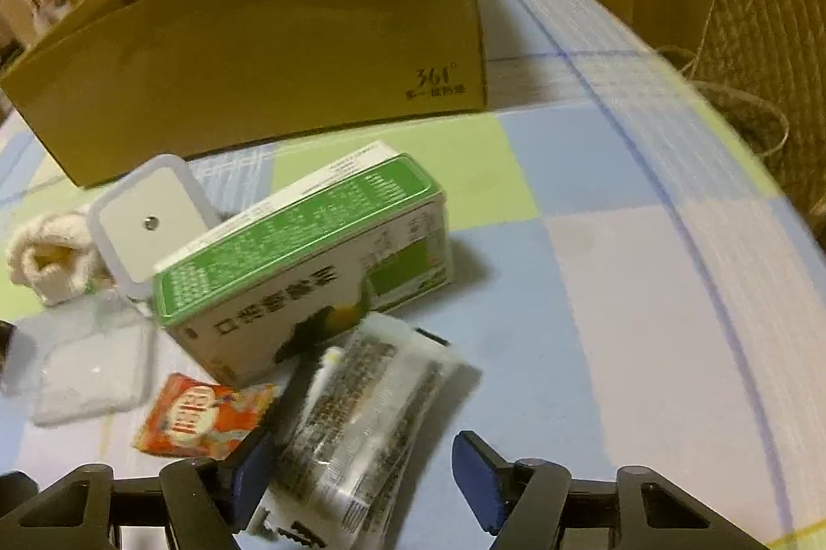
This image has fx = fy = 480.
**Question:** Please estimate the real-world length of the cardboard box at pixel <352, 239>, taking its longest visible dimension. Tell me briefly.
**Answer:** About 11.4 cm, I think.

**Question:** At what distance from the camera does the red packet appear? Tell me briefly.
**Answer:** 18.2 cm, roughly.

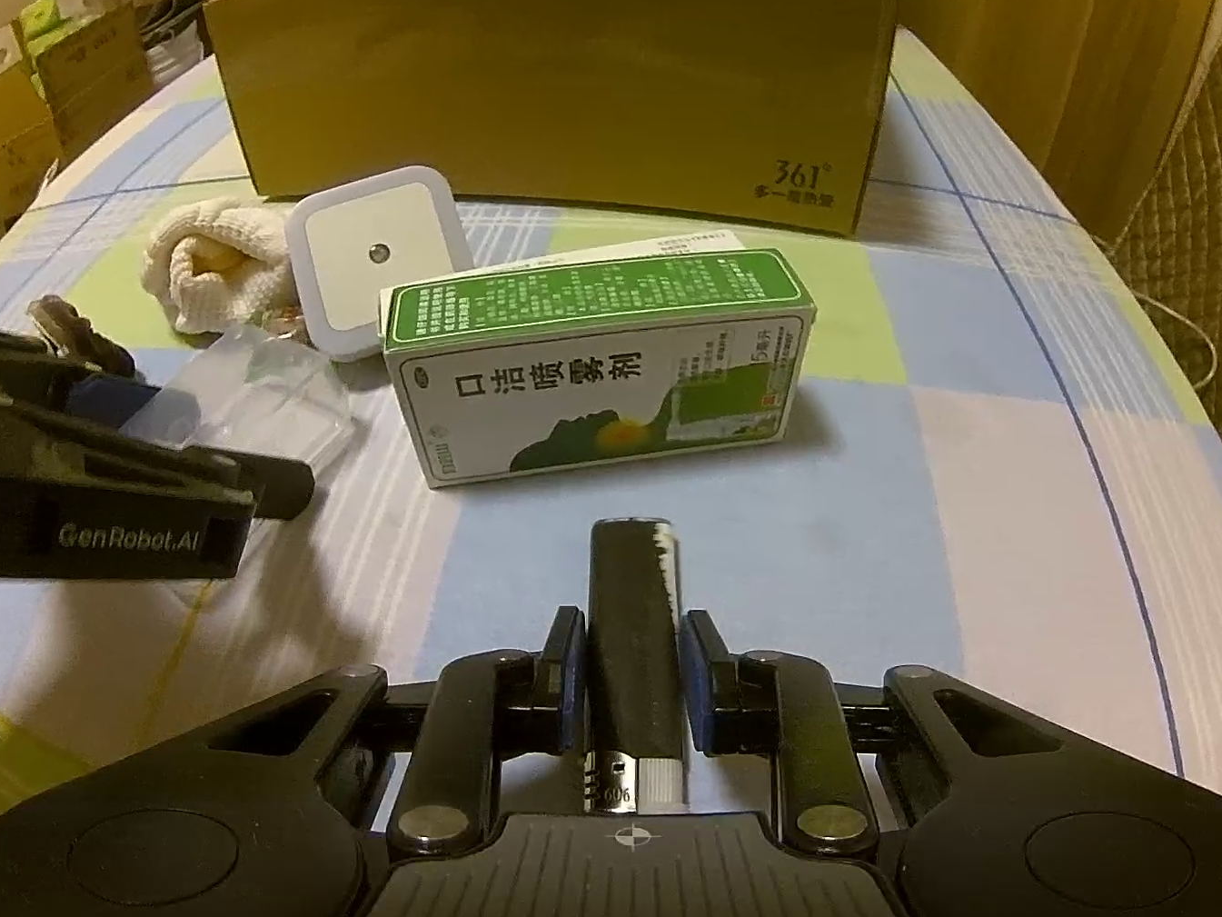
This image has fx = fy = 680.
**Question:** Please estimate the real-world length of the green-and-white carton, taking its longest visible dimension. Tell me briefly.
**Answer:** About 11.3 cm, I think.

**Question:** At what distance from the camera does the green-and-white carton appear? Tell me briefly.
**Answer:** 17.9 cm, roughly.

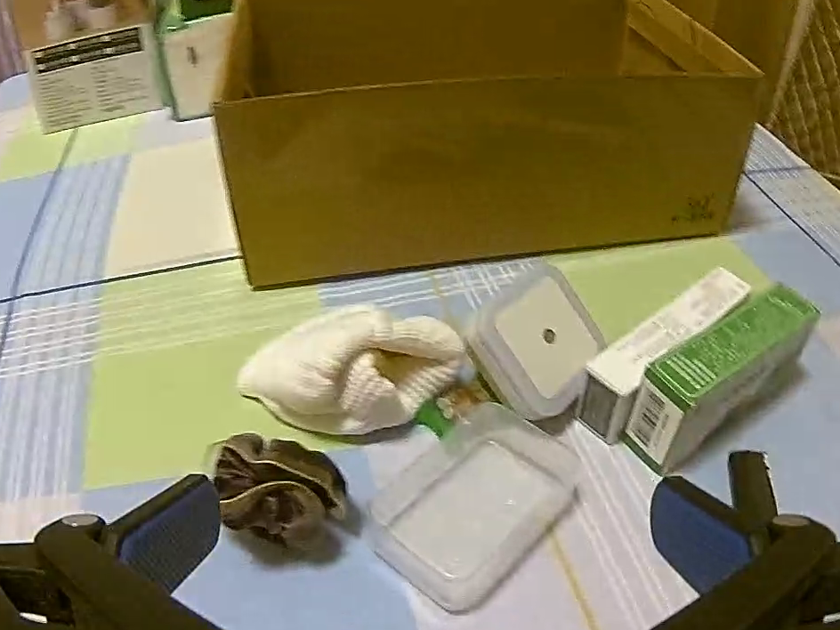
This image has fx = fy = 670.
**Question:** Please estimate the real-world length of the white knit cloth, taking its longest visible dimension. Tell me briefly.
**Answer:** About 11.3 cm, I think.

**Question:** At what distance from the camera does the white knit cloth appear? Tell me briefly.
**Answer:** 29.8 cm, roughly.

